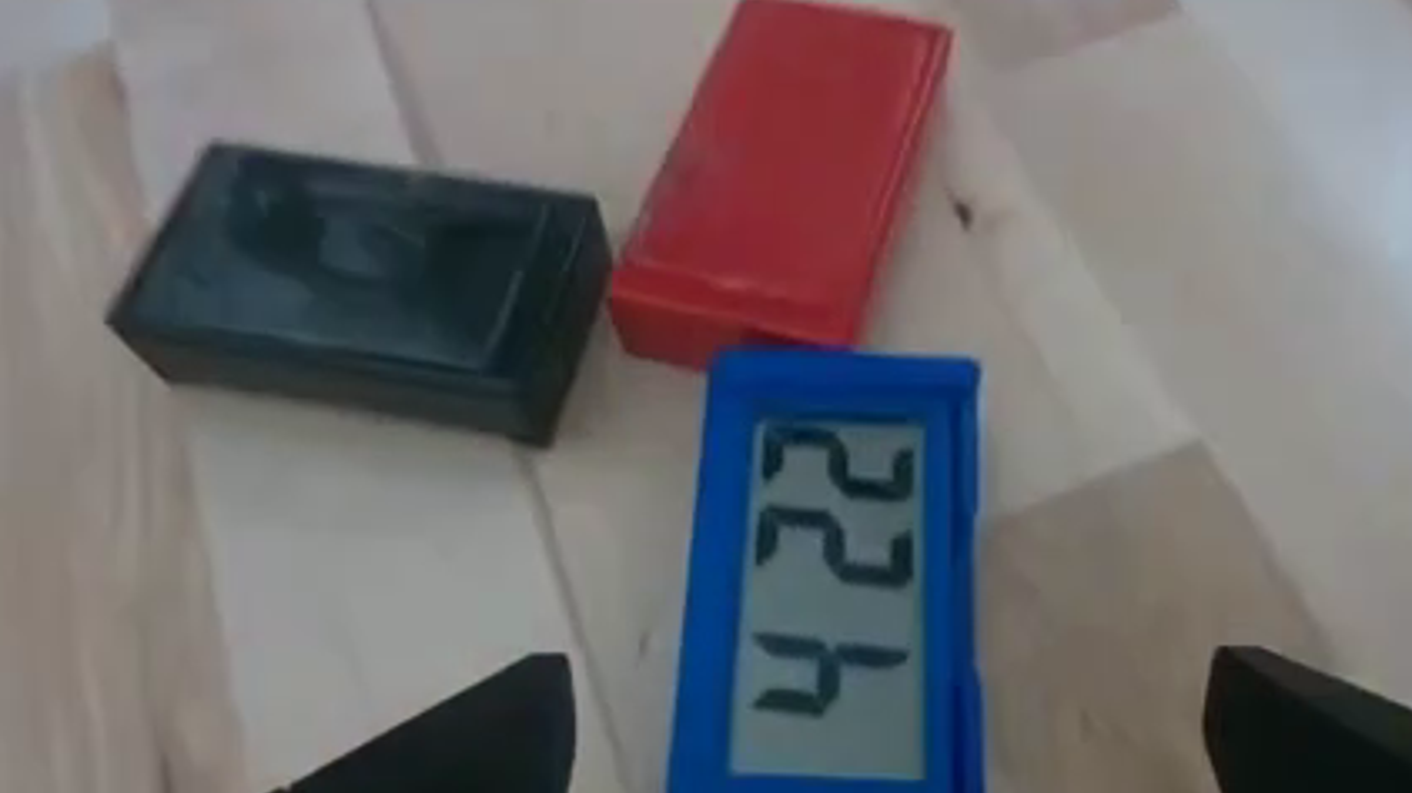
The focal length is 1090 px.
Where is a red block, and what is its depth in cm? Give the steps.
Location: (784, 172)
Endpoints: (672, 150), (896, 227)
Span in pixels = √((896 - 672)² + (227 - 150)²) = 237 px
Physical span ≈ 3.6 cm
Distance from the camera = focal length × physical span / span in pixels = 1090 × 3.6 / 237 = 16.6 cm
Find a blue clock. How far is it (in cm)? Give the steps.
Location: (834, 607)
Endpoints: (688, 598), (976, 606)
Span in pixels = √((976 - 688)² + (606 - 598)²) = 288 px
Physical span ≈ 3.5 cm
Distance from the camera = focal length × physical span / span in pixels = 1090 × 3.5 / 288 = 13.2 cm
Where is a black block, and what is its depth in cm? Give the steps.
Location: (359, 286)
Endpoints: (147, 247), (588, 326)
Span in pixels = √((588 - 147)² + (326 - 247)²) = 448 px
Physical span ≈ 6.5 cm
Distance from the camera = focal length × physical span / span in pixels = 1090 × 6.5 / 448 = 15.8 cm
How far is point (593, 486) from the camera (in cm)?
15.3
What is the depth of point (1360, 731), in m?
0.084
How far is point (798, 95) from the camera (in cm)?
16.5
